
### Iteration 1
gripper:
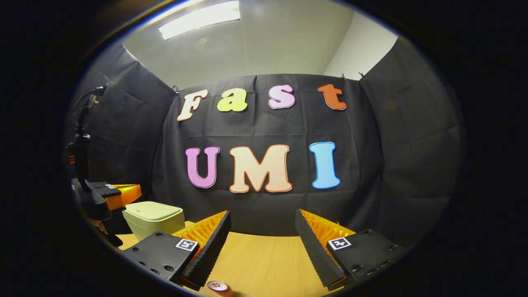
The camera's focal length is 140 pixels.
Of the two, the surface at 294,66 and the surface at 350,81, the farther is the surface at 294,66.
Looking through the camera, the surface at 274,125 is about 805 mm away.
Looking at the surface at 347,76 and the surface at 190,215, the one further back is the surface at 347,76.
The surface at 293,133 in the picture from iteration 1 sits 770 mm from the camera.

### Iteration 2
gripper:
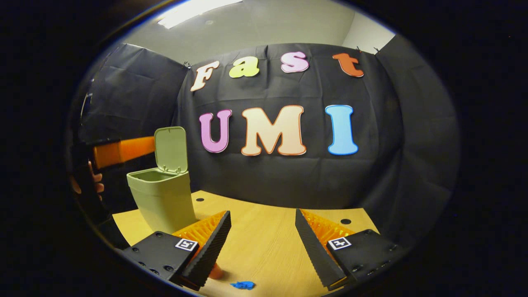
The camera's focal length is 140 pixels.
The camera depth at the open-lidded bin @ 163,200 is 299 mm.
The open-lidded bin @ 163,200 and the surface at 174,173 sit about 184 mm from each other.
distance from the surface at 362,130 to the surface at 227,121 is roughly 793 mm
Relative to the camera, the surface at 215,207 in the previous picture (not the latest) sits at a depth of 719 mm.
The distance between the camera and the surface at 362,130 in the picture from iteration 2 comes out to 550 mm.

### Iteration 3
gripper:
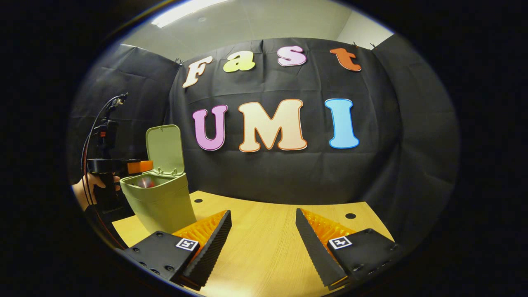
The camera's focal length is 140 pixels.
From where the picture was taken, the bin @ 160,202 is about 254 mm away.
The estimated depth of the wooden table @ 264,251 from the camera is 323 mm.
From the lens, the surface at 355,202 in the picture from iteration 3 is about 583 mm away.

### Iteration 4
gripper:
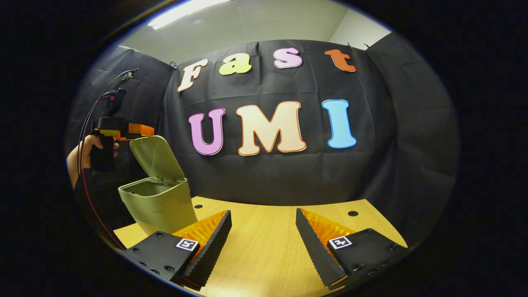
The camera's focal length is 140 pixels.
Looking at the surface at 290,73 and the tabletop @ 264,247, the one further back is the surface at 290,73.
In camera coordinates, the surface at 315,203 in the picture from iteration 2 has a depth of 645 mm.
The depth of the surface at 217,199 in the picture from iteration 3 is 753 mm.
